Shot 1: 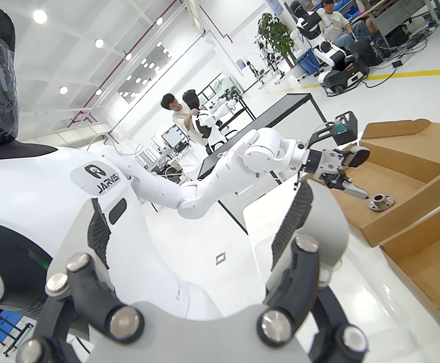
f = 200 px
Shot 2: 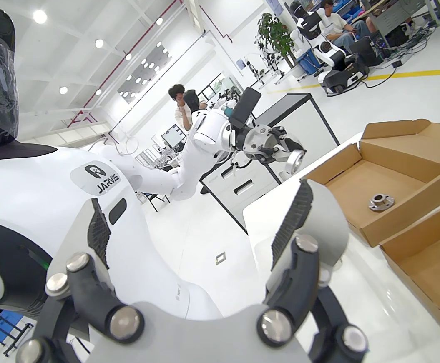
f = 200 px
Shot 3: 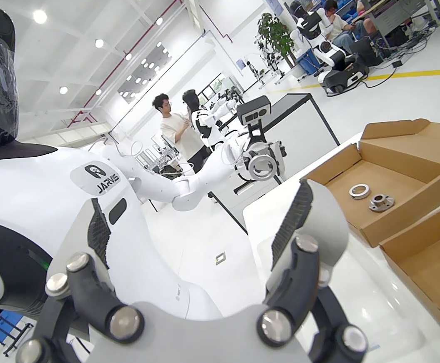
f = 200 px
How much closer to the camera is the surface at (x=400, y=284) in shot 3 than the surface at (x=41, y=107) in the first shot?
3.96 meters
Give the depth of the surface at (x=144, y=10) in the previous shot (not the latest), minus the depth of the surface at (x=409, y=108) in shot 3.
2.47 meters
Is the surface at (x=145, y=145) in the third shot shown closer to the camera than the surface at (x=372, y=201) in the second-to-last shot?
no
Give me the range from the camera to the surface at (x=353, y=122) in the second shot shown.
approx. 2.44 meters
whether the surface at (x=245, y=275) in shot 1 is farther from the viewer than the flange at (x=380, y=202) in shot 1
yes
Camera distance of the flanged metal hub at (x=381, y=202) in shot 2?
approx. 0.51 meters
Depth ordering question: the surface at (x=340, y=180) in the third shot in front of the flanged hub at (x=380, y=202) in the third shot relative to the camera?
no
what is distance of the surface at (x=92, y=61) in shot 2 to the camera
approx. 4.61 meters
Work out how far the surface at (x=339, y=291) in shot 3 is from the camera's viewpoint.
approx. 0.42 meters
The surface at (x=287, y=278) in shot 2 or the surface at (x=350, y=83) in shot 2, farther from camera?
the surface at (x=350, y=83) in shot 2
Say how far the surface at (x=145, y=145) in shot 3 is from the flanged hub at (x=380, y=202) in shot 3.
approx. 5.73 meters
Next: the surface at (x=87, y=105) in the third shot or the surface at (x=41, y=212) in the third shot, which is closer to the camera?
the surface at (x=41, y=212) in the third shot
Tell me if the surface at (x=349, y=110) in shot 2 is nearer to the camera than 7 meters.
yes
